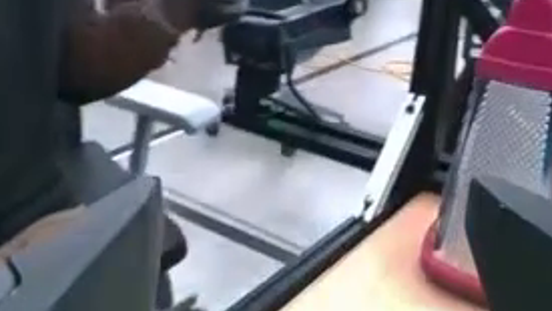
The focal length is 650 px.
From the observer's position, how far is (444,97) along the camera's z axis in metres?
0.70

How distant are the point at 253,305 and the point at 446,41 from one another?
345mm

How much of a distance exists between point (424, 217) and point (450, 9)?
217mm

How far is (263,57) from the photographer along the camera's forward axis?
84.4 cm

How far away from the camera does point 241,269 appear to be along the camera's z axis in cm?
191.8

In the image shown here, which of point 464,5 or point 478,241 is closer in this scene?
point 478,241

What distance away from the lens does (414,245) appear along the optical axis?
0.63 m

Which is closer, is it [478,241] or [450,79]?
[478,241]

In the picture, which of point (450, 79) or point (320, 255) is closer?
point (320, 255)

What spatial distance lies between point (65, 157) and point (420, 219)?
443 millimetres

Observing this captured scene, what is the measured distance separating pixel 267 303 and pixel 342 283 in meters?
0.07

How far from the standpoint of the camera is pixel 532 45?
476mm

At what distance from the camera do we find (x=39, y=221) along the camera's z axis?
0.79 meters

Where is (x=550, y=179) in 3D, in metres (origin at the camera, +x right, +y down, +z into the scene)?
(0.208, 0.017, 0.501)

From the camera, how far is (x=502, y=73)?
49.2cm

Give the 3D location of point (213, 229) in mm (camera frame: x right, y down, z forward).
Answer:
(-201, 234, 2125)

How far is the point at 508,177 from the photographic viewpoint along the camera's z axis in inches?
20.26

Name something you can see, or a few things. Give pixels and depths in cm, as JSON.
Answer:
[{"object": "red-topped metal grater", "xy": [536, 139], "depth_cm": 49.5}]
